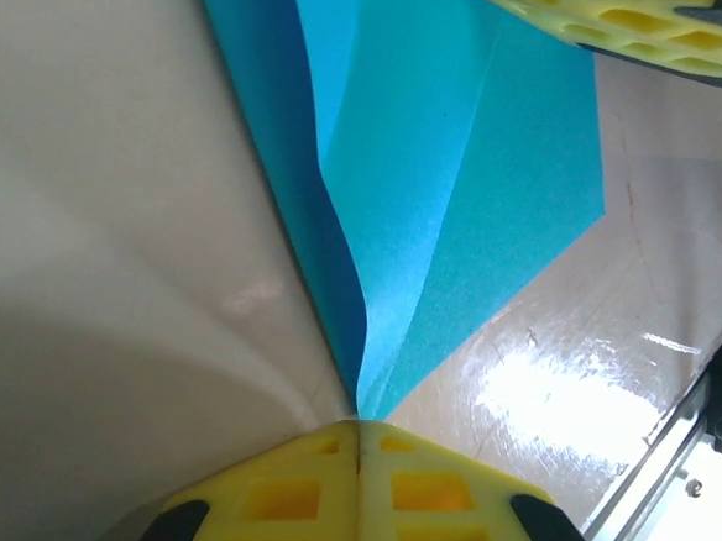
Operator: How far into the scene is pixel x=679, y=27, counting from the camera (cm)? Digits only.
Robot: 7.7
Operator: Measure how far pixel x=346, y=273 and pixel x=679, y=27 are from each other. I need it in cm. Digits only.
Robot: 6.6
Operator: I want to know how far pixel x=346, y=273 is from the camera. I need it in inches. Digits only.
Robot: 3.4
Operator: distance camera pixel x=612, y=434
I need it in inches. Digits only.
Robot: 7.4
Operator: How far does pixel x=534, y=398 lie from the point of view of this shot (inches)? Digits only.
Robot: 5.6
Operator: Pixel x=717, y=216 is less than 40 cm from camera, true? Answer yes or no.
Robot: Yes
